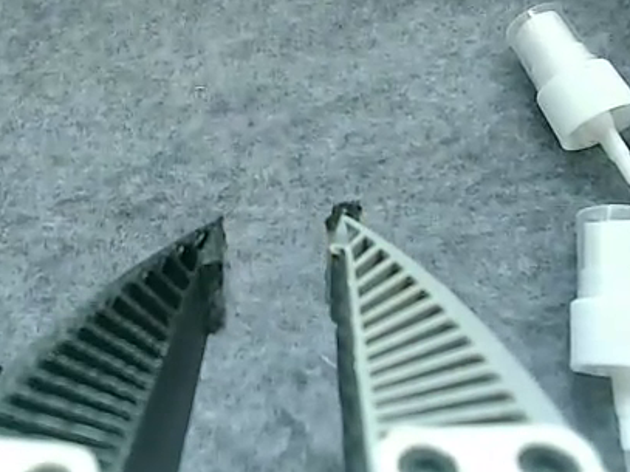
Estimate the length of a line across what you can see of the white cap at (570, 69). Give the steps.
Real size ~ 4.3 cm
Endpoints: (535, 7), (606, 134)
Size in the image = sqrt((606 - 535)**2 + (134 - 7)**2) = 145 px
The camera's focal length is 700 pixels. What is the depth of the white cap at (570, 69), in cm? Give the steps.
Depth = focal length * real size / size in the image = 700 * 4.3 / 145 = 20.8 cm
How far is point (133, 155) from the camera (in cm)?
23.4
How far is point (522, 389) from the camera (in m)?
0.086
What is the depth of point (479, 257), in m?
0.200
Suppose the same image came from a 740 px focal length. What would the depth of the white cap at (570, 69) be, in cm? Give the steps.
Depth = focal length * real size / size in the image = 740 * 4.3 / 145 = 21.9 cm
